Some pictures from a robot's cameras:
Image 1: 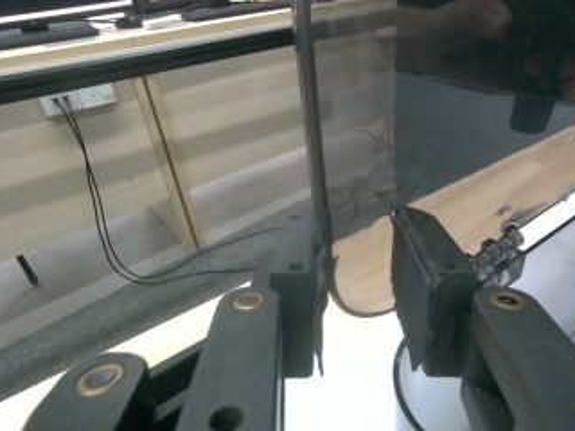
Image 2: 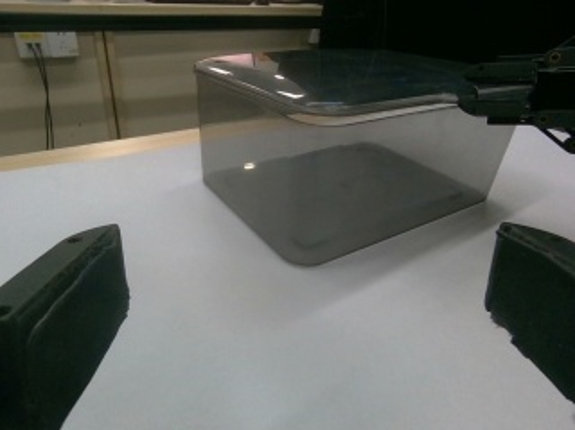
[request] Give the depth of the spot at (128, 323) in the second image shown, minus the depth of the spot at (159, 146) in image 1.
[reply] -103.0 cm
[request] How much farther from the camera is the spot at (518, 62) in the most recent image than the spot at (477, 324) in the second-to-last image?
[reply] 18.7 cm
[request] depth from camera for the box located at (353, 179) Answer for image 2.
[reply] 24.2 cm
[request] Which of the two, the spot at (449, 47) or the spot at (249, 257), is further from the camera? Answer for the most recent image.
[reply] the spot at (449, 47)
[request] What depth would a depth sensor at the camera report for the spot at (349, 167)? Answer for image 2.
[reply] 23.4 cm
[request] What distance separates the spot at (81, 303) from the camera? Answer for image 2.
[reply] 7.1 cm
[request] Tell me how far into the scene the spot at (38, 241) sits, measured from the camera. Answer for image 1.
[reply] 116.0 cm
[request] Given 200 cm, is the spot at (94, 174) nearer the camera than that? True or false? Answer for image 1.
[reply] true
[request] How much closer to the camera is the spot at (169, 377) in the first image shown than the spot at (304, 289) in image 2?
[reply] 17.8 cm
